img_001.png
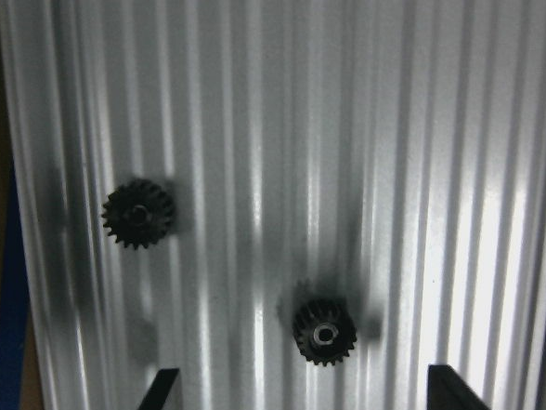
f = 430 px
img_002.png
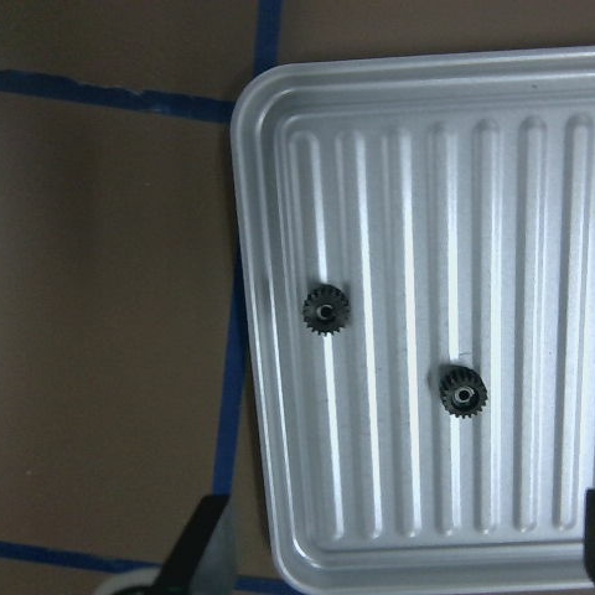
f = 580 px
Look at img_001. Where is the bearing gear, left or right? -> Left.
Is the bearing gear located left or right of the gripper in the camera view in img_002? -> Right.
